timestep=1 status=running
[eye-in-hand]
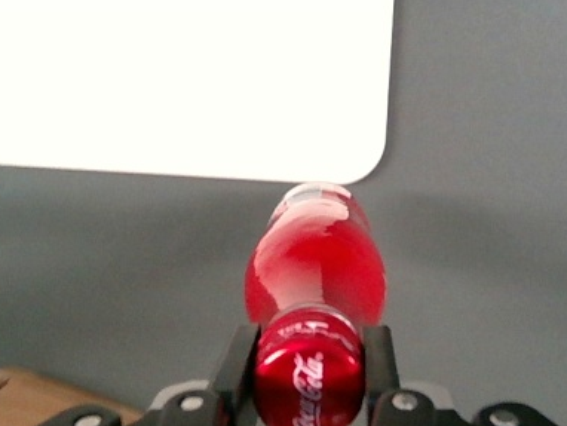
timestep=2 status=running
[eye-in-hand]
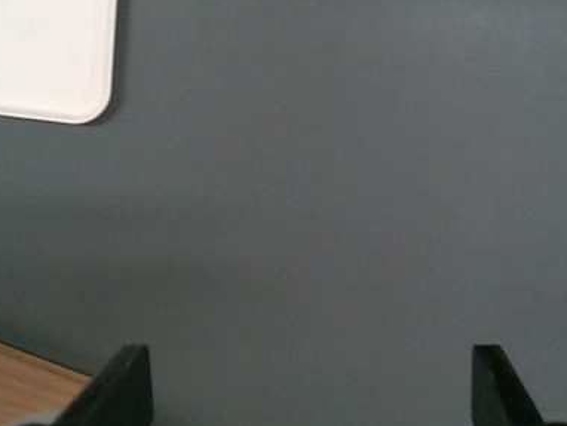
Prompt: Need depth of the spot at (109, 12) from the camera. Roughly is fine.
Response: 21 inches.

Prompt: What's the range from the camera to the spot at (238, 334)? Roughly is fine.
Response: 24 inches.

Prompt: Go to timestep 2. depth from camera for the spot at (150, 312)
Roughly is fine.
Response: 24 inches.

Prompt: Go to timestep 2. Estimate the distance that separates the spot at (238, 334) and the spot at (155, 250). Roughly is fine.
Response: 5 inches.

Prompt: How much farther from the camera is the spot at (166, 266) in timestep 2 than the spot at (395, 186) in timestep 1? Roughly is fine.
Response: 7 inches.

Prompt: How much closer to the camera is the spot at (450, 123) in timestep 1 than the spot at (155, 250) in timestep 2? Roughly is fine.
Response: 7 inches.

